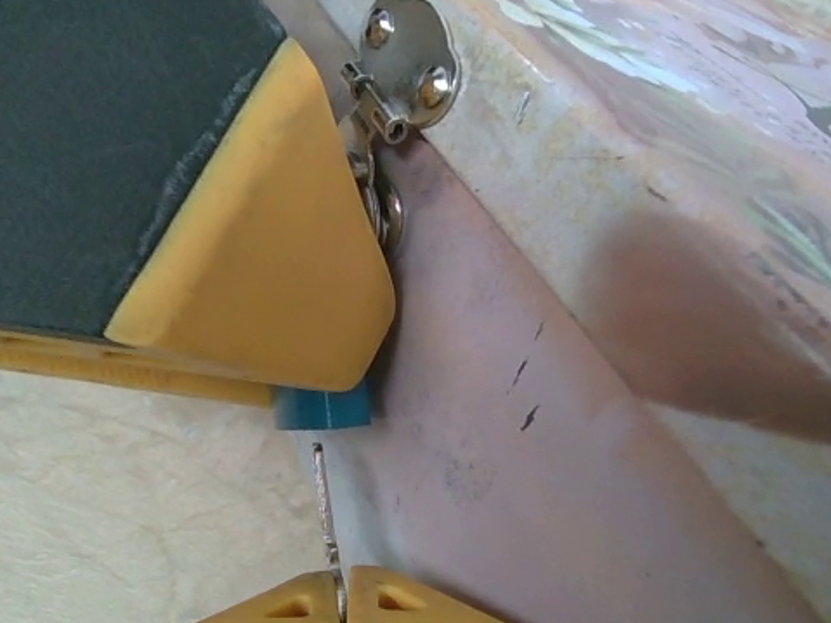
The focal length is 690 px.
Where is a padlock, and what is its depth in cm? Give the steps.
Position in the image: (321, 410)
Edge pixels: (274, 413), (372, 401)
Size in pixels = sqrt((372 - 274)^2 + (413 - 401)^2) = 99 px
Physical size ≈ 1.5 cm
Distance = focal length * physical size / size in pixels = 690 * 1.5 / 99 = 10.5 cm
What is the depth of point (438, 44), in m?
0.09
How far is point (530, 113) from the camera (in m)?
0.08
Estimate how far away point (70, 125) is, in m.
0.06
